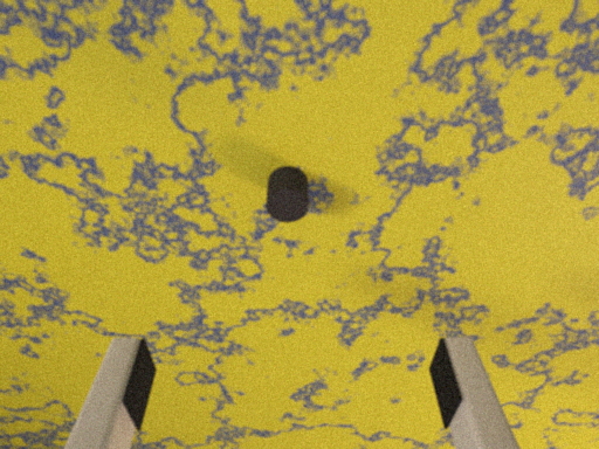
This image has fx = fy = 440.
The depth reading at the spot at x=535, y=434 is 31.5 cm.
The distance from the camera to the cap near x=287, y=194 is 15.3 cm.
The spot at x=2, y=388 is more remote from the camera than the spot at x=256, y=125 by 11.9 cm.
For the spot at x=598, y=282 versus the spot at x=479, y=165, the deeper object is the spot at x=598, y=282.
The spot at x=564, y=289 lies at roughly 20.9 cm from the camera.
